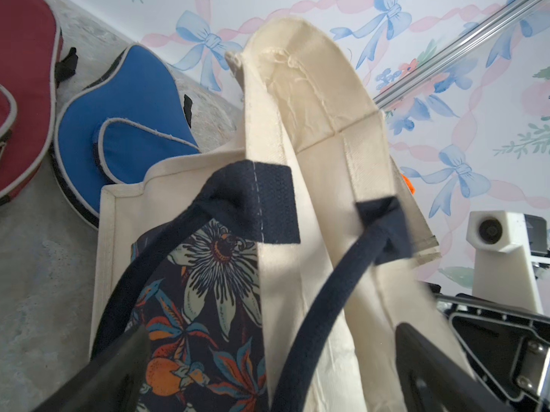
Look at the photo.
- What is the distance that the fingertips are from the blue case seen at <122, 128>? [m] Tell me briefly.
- Something like 0.277m.
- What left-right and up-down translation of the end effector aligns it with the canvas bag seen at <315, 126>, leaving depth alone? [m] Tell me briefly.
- Approximately 0.028m right and 0.045m up.
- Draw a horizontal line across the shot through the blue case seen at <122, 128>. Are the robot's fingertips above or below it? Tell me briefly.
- The robot's fingertips appear below the blue case seen at <122, 128> in the shot.
